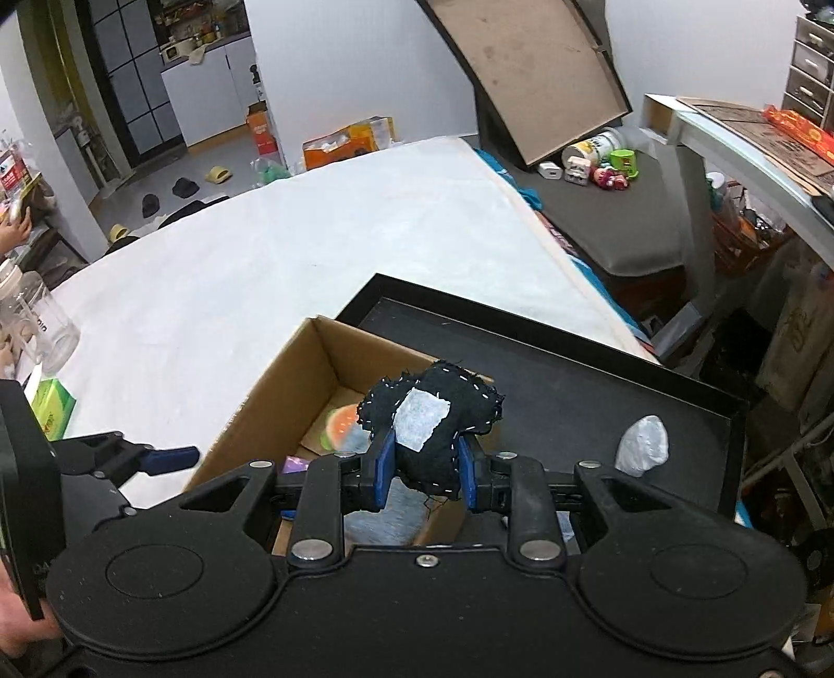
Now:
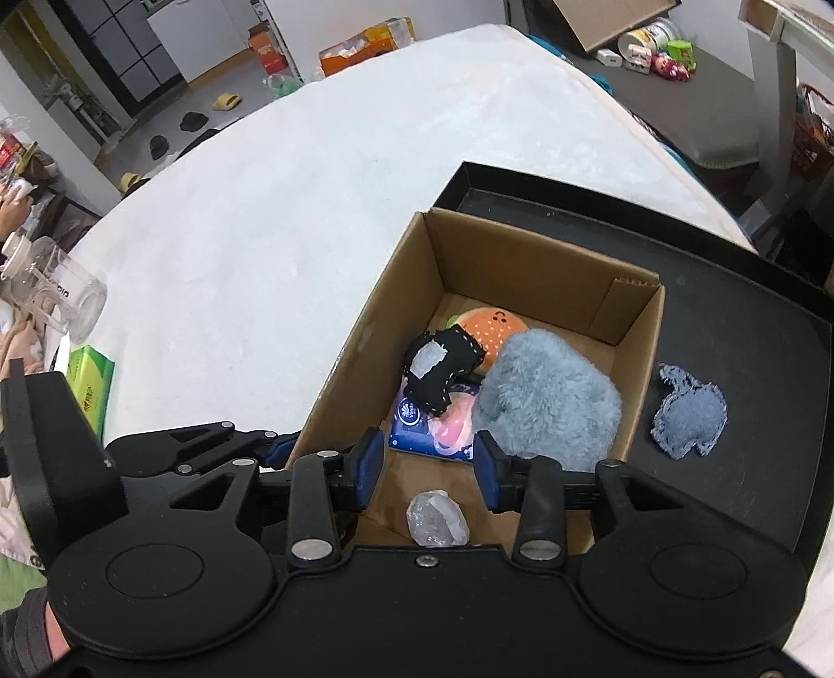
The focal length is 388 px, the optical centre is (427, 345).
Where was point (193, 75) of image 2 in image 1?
[193, 140]
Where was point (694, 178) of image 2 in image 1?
[596, 289]
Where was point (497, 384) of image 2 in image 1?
hidden
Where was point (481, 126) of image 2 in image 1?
[407, 240]
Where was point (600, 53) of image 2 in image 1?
[541, 166]
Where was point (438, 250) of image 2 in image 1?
[329, 350]
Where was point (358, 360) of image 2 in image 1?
[246, 427]
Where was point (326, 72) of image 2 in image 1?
[307, 164]
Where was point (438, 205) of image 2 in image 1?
[345, 310]
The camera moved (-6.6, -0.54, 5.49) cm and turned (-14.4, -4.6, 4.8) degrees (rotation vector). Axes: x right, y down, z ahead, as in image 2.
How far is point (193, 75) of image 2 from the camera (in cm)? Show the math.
Match in image 1: (193, 140)
Lens distortion: too large to triangulate
Estimated depth ≈ 172.2 cm
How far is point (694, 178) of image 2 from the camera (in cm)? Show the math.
Match in image 1: (596, 289)
Lens distortion: too large to triangulate
Estimated depth ≈ 30.1 cm
